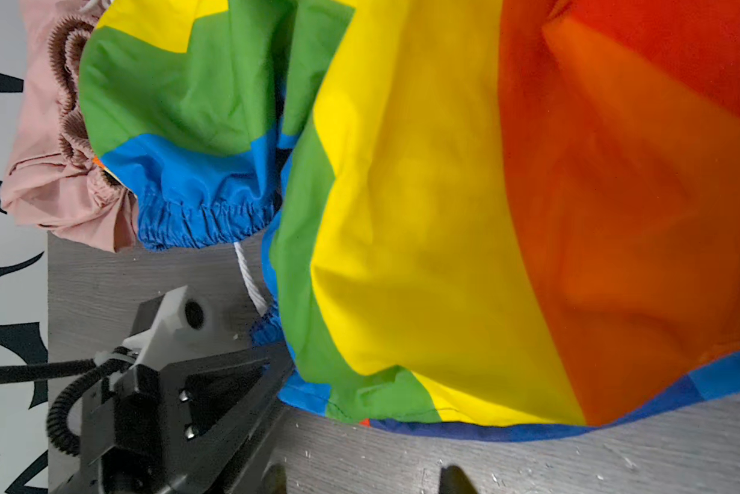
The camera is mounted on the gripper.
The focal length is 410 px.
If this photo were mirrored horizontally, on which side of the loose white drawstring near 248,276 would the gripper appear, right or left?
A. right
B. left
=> B
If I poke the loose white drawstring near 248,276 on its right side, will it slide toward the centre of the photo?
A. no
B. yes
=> A
